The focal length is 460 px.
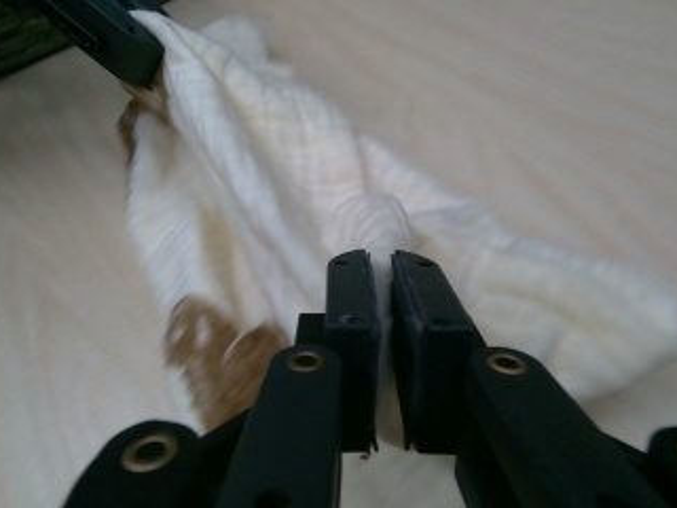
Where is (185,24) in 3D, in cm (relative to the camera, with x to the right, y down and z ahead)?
(-10.1, -15.1, 30.0)

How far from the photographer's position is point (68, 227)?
0.207 meters

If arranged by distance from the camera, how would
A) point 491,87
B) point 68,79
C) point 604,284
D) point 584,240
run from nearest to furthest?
point 604,284
point 584,240
point 491,87
point 68,79

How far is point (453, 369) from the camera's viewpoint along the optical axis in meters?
0.072

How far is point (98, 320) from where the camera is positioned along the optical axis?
0.577 ft

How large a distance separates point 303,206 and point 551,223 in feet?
0.305

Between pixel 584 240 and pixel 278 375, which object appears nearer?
pixel 278 375

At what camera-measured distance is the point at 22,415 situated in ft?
0.517

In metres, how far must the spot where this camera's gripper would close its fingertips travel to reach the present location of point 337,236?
0.037

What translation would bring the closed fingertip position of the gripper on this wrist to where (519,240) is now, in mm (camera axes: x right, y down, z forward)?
(48, -11, 30)

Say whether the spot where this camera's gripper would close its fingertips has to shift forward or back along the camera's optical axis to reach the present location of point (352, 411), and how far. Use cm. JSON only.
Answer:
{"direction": "back", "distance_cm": 3.8}

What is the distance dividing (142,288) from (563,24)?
250 mm

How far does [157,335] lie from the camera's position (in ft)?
0.553

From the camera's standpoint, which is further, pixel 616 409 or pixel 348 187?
pixel 348 187

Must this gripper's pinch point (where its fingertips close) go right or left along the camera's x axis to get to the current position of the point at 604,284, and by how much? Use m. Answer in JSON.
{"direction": "right", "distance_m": 0.057}

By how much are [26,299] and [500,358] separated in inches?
7.59

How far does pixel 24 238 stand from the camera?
0.208 metres

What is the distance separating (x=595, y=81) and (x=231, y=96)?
6.63 inches

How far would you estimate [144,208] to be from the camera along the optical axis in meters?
0.198

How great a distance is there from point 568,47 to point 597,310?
18.1 centimetres

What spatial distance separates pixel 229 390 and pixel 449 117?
0.509 ft

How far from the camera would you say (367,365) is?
0.073 metres

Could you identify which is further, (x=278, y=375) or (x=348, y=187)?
(x=348, y=187)

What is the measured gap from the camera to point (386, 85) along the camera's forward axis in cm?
23.5

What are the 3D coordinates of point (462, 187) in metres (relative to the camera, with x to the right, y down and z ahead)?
(0.051, -0.027, 0.190)

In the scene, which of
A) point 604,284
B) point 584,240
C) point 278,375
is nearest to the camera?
point 278,375

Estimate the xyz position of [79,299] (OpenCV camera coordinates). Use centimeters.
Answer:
(-10.4, 1.8, 18.3)
